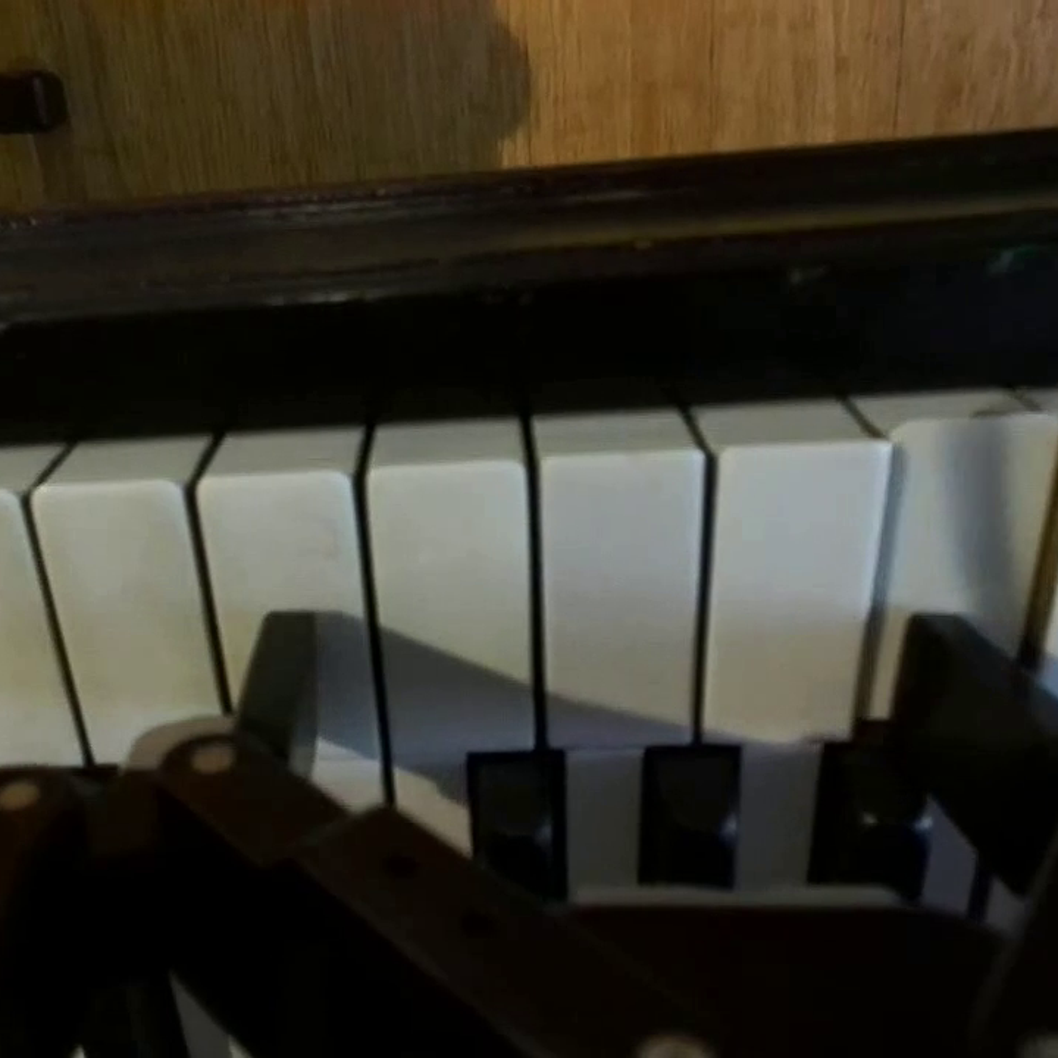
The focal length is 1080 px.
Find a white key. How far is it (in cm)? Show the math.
Pixel: (112, 494)
Endpoints: (55, 604), (203, 597)
Size in pixels = sqrt((203 - 55)**2 + (604 - 597)**2) = 148 px
Actual size ~ 2.2 cm
Depth = focal length * actual size / size in pixels = 1080 * 2.2 / 148 = 16.1 cm
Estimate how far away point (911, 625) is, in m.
0.15
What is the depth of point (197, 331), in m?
0.16
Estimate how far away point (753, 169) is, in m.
0.20
